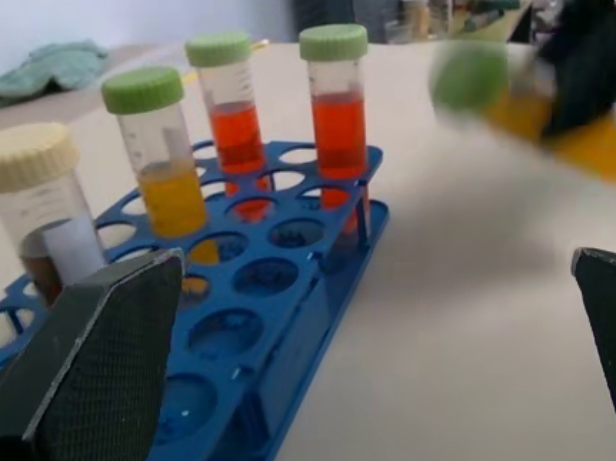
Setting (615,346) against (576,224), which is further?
(576,224)

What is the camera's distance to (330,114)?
0.959ft

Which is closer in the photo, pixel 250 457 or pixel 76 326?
pixel 76 326

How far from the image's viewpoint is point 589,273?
0.10m

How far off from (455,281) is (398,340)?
0.170ft

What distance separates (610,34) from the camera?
226 mm

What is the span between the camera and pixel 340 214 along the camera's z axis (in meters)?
0.27

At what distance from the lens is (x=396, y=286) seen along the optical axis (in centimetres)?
29.0

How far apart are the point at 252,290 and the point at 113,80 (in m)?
0.11

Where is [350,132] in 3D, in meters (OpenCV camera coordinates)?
(0.023, -0.053, 0.296)

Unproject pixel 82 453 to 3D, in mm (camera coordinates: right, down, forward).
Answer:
(-26, 25, 65)

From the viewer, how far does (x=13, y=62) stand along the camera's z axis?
0.78 metres

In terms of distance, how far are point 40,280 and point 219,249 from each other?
0.09 meters

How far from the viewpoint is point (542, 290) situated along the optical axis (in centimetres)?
26.7

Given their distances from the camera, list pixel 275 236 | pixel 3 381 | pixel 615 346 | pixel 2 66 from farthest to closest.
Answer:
pixel 2 66 > pixel 275 236 > pixel 615 346 > pixel 3 381

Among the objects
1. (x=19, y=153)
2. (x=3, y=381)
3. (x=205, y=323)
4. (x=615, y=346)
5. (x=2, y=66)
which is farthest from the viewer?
(x=2, y=66)

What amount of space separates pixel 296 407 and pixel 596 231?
0.636 feet

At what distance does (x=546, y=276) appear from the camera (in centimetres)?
27.6

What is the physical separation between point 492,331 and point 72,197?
18.2 cm

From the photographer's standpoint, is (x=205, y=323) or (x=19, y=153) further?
(x=205, y=323)

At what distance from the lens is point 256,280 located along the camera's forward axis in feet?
0.79

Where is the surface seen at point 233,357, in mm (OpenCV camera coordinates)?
(-25, 43, 191)

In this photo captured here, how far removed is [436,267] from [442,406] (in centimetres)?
9.6
